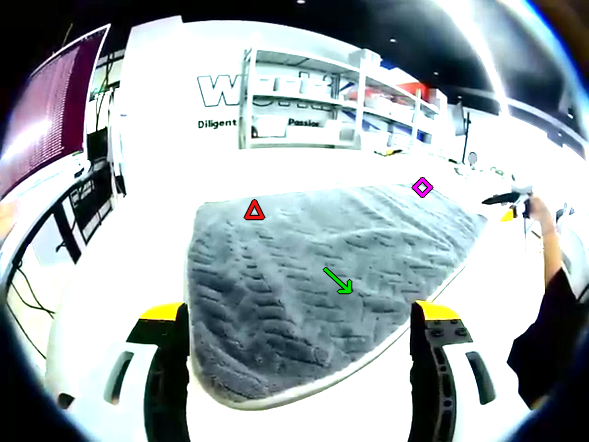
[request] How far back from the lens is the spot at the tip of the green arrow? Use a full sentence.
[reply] In this image, the depth of the spot at the tip of the green arrow is roughly 185mm.
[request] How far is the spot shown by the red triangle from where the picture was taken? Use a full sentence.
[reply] The spot shown by the red triangle lies at roughly 329mm from the camera.
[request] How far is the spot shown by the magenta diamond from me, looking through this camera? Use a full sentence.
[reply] The range from the camera to the spot shown by the magenta diamond is 573mm.
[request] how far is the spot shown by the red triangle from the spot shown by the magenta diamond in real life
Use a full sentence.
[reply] A string stretched from the spot shown by the magenta diamond to the spot shown by the red triangle would measure 571mm.
